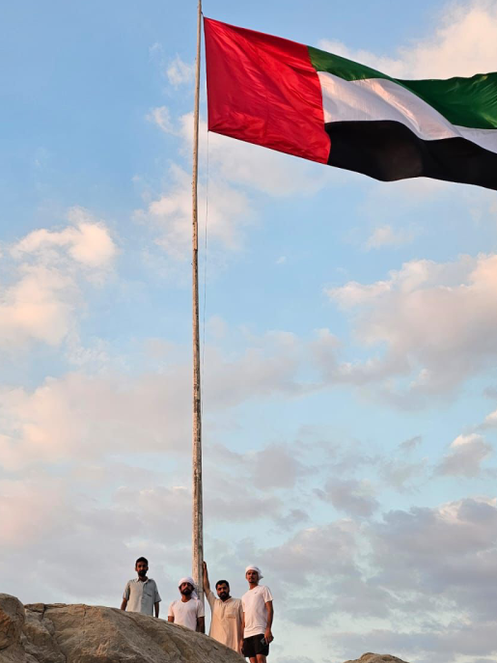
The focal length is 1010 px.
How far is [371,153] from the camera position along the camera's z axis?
1837 cm

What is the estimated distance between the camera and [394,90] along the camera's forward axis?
61.9 ft

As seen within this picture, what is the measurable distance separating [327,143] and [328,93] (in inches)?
42.5

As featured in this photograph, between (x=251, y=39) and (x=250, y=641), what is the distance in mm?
10679

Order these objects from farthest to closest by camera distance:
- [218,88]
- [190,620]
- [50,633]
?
[218,88], [190,620], [50,633]

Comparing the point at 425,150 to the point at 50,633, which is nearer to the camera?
the point at 50,633

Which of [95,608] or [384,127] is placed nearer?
[95,608]

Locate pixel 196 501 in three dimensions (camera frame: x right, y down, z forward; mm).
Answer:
(-859, 2799, 16504)

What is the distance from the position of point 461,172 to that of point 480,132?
95 centimetres

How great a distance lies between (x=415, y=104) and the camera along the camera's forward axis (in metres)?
18.9

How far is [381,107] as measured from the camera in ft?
61.4

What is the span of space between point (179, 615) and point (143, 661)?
4488 mm

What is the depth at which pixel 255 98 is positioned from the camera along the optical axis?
17.6 m

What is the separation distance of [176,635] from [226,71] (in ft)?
35.7

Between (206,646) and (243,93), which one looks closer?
(206,646)

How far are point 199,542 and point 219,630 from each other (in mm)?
2212

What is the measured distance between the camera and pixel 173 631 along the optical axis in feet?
32.7

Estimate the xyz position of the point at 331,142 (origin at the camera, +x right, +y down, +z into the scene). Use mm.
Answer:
(1469, -3338, 17980)

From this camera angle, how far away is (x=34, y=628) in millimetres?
9128

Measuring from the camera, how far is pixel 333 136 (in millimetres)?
18064

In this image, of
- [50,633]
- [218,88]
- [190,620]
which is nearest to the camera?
[50,633]

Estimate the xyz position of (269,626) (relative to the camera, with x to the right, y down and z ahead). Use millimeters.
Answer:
(290, 4036, 13599)

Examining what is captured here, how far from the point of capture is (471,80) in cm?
1996
